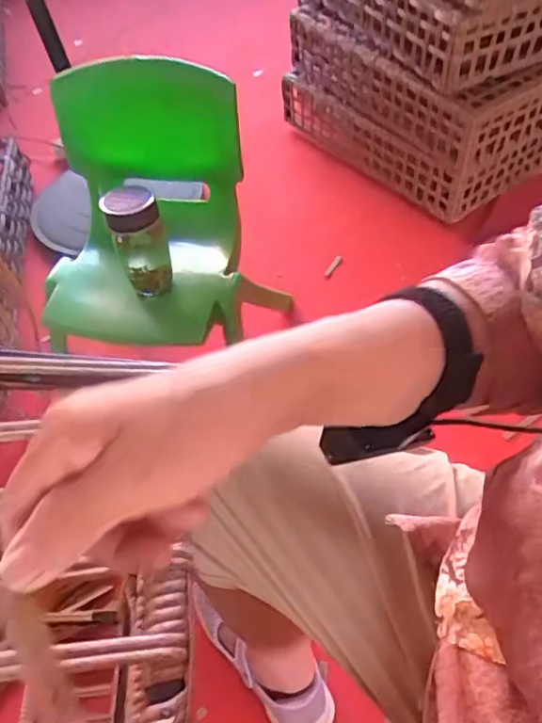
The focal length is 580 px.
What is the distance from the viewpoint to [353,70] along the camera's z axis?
6.431 ft

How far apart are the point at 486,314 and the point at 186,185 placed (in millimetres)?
842

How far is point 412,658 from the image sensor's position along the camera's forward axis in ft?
1.370

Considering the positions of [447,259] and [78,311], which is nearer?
[78,311]

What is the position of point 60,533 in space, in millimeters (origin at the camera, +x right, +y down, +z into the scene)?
(-76, 62, 207)

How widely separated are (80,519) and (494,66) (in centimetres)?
150.7

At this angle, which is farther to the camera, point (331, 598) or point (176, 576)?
point (331, 598)

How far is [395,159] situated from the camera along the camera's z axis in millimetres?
1806

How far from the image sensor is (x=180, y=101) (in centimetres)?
92.1

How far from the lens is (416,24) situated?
1.756m

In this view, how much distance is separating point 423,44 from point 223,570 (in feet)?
5.049

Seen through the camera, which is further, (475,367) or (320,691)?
(320,691)

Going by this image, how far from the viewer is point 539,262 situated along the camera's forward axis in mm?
285

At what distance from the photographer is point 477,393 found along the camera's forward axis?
1.021ft

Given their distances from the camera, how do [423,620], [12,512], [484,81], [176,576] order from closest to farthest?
1. [12,512]
2. [176,576]
3. [423,620]
4. [484,81]

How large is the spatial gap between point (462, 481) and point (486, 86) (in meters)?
1.232

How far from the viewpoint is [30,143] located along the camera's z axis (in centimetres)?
178.3

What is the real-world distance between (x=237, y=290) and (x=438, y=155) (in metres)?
0.890

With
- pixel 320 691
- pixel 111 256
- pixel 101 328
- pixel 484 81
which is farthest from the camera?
pixel 484 81

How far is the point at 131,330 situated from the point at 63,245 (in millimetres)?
721

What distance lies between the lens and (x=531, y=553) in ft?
0.792

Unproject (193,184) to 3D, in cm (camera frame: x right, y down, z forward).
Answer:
(-14.0, -31.9, 103.9)

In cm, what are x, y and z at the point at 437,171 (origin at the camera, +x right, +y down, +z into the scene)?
(44.8, -51.1, 155.1)
